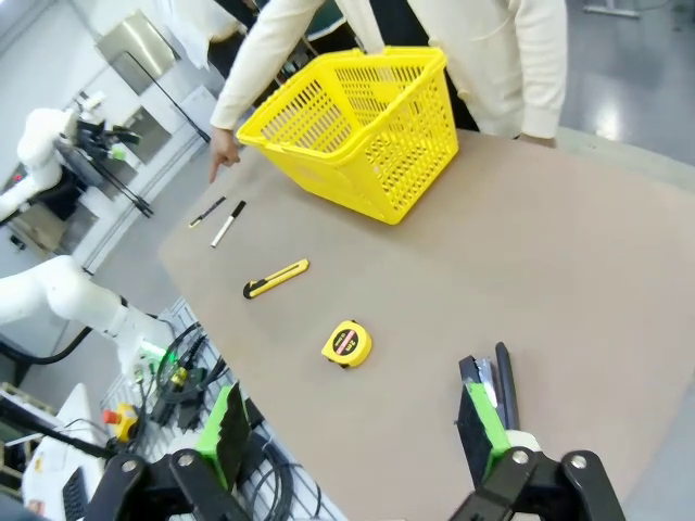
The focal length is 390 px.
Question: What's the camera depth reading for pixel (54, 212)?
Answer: 3.517 m

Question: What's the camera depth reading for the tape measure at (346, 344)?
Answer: 0.518 m

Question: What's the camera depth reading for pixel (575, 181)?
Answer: 0.493 m

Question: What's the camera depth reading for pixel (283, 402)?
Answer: 0.543 m

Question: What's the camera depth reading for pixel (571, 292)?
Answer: 0.416 m

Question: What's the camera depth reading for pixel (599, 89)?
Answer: 1.713 m

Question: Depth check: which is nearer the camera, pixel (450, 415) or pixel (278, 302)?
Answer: pixel (450, 415)

